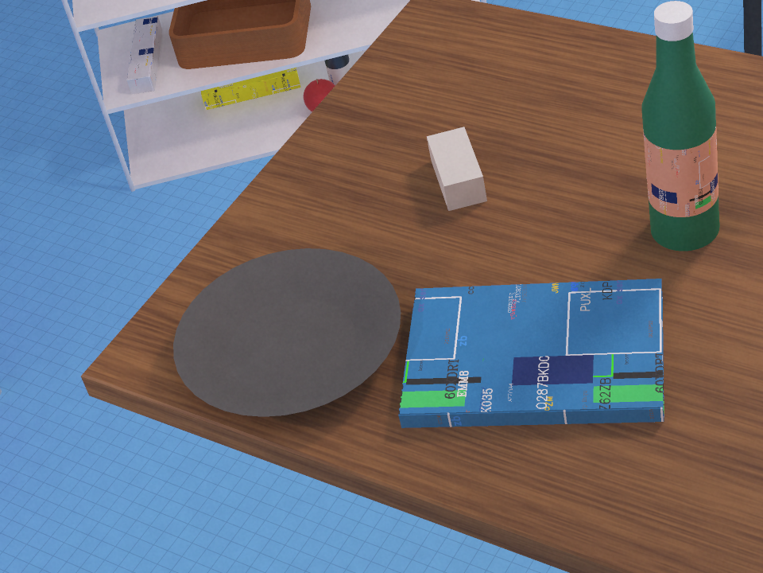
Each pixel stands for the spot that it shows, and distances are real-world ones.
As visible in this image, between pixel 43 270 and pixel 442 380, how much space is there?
1.70 metres

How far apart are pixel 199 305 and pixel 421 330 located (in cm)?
20.6

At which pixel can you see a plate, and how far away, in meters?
(287, 332), 1.425 meters

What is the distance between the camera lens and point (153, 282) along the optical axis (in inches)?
111.28

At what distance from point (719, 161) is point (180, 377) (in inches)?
20.85

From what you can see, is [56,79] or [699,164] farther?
[56,79]

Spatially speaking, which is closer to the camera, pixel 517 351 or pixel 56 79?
pixel 517 351

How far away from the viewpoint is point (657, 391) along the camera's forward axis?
1.29 meters

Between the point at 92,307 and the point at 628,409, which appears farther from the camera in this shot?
the point at 92,307

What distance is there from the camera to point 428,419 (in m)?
1.32

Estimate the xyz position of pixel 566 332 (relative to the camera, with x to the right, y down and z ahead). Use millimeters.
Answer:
(153, 38, 1351)

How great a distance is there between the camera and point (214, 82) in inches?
114.01

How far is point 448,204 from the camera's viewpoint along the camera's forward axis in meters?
1.50

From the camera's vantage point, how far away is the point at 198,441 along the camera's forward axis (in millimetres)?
2542

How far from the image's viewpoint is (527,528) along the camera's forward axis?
1.24 m

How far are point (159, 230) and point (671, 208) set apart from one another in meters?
1.67

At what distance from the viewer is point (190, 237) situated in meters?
2.90

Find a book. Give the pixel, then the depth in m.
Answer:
(535, 355), 1.339 m

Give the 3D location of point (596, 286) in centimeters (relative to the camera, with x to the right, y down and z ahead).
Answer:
(18.3, 0.0, 138.3)
